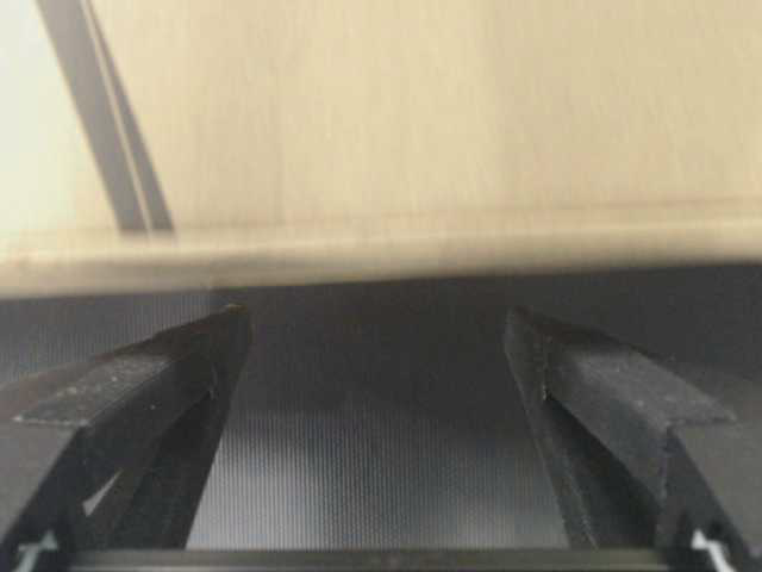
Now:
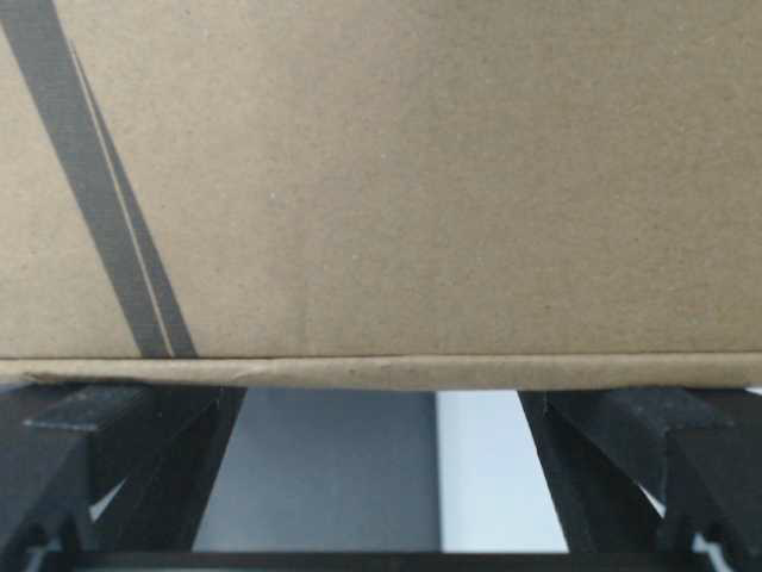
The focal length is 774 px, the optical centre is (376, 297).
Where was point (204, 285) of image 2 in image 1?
moved
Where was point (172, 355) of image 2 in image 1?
moved
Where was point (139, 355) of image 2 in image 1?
moved
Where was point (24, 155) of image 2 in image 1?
out of view
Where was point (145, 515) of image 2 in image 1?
on the gripper
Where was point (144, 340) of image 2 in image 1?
moved
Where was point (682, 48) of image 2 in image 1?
out of view
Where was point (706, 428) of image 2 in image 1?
on the gripper
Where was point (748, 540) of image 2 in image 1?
on the gripper
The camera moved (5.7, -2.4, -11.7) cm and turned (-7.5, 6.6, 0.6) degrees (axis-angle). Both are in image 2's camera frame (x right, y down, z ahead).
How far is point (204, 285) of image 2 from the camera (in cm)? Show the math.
Same point in image 1: it moved, so can't triangulate
Estimated depth ≈ 9.4 cm
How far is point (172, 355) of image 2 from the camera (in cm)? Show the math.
Same point in image 1: it moved, so can't triangulate
Estimated depth ≈ 9.9 cm
